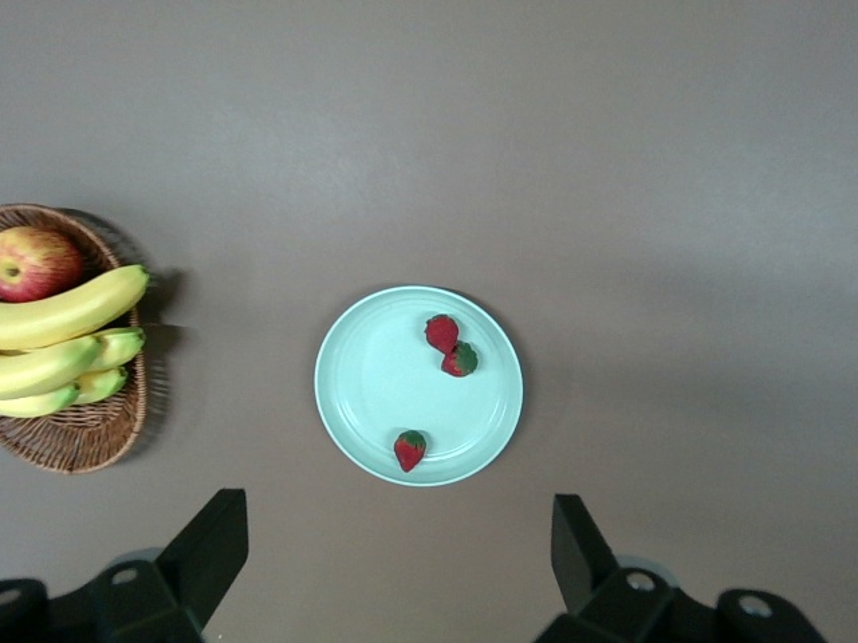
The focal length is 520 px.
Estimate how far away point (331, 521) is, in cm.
56.3
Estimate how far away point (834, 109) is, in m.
0.42
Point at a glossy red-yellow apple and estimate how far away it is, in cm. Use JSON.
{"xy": [35, 263], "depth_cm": 46.2}
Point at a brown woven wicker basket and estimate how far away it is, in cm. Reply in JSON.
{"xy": [82, 433], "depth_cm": 56.5}
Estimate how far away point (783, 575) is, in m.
0.51
